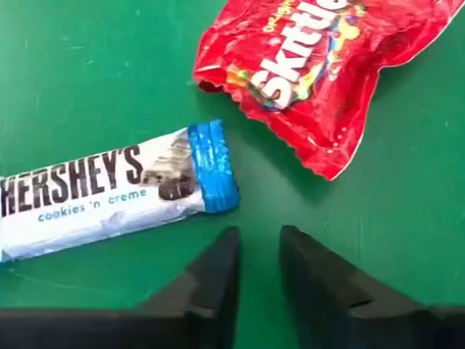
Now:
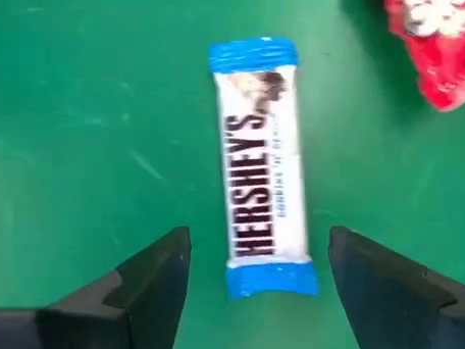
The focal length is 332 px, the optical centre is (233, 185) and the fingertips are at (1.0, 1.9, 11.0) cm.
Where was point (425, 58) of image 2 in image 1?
[294, 130]
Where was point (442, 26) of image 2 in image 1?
[296, 92]
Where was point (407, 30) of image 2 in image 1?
[266, 106]
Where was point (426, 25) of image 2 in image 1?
[282, 97]
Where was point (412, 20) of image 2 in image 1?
[266, 97]
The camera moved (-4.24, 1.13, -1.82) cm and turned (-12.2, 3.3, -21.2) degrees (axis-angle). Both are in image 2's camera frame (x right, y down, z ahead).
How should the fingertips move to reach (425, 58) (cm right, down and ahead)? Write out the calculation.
Match in image 1: (294, 130)
Lens distortion: small
Corrected for the turn = (294, 130) rotated by (12.2, -3.3, 21.2) degrees = (307, 80)
Parallax in x = 307 - 425 = -118 px
Pixels from centre = 307 - 233 = 74 px
Depth = (focal length · move right - pixels from centre · move ahead) / parallax = (332 · (-4.24) - 74 · (-1.82)) / (-118) = (-1407.68 - (-134.68)) / (-118) = -1273 / (-118) = 10.8 cm
Right of the camera = (x - centre x) · depth / focal length = (425 - 233) · 10.8 / 332 = 6.2 cm
Down from the camera = (y - centre y) · depth / focal length = (58 - 185) · 10.8 / 332 = -4.1 cm
From the fingertips = (right, down, depth) - fingertips = (6.2, -4.1, 10.8) - (1.0, 1.9, 11.0) = (5.2, -6.0, -0.2) cm
Between the fingers? no
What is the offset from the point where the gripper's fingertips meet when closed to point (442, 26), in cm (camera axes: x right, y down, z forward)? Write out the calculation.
Match in image 1: (296, 92)
Lens distortion: small
Corrected for the turn = (296, 92) rotated by (12.2, -3.3, 21.2) degrees = (326, 42)
Parallax in x = 326 - 442 = -116 px
Pixels from centre = 326 - 233 = 93 px
Depth = (focal length · move right - pixels from centre · move ahead) / parallax = (332 · (-4.24) - 93 · (-1.82)) / (-116) = (-1407.68 - (-169.26)) / (-116) = -1238.42 / (-116) = 10.7 cm
Right of the camera = (x - centre x) · depth / focal length = (442 - 233) · 10.7 / 332 = 6.7 cm
Down from the camera = (y - centre y) · depth / focal length = (26 - 185) · 10.7 / 332 = -5.1 cm
From the fingertips = (right, down, depth) - fingertips = (6.7, -5.1, 10.7) - (1.0, 1.9, 11.0) = (5.7, -7.0, -0.3) cm
Between the fingers? no
